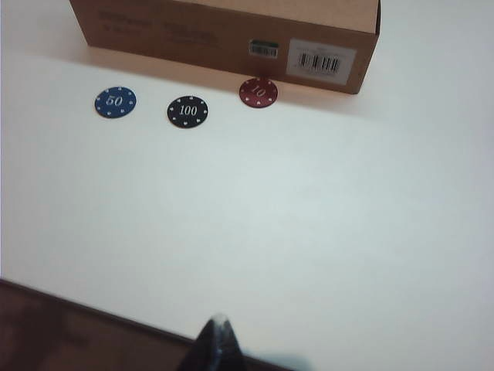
how wide is the red chip @ (258, 90), more than 0.66 in?
(a) No (b) Yes
(b) Yes
Compute the depth of the brown rectangular box @ (223, 32) in camera coordinates.
(a) 30.9 in (b) 47.9 in (c) 12.8 in (d) 19.9 in
(c) 12.8 in
How far does the red chip @ (258, 90) sit from the brown rectangular box @ (223, 32)?
(a) 7.3 in (b) 2.5 in (c) 4.2 in
(b) 2.5 in
